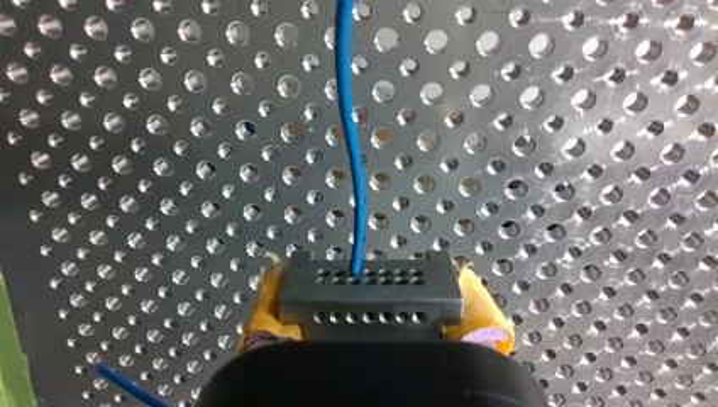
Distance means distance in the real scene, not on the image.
[request] What's the length of the vector from point x=473, y=46 to point x=259, y=112?
[reply] 0.093 metres
[request] So how far away from us is point x=75, y=258 in this picture?
[reply] 0.265 metres
[request] From the camera's point of view, how much farther is point x=259, y=112 than the connector at pixel x=370, y=297?
[reply] 0.106 metres
[request] So how much further back is point x=26, y=382 than point x=473, y=46, then?
[reply] 0.109 metres
[request] Check if point x=193, y=326 is closer to camera than point x=451, y=268.
[reply] No
[request] Not the pixel distance, the real one: how far is the connector at pixel x=370, y=297 from point x=429, y=122?
[reply] 0.119 metres
[request] i need the depth for point x=429, y=122
[reply] 0.216 metres
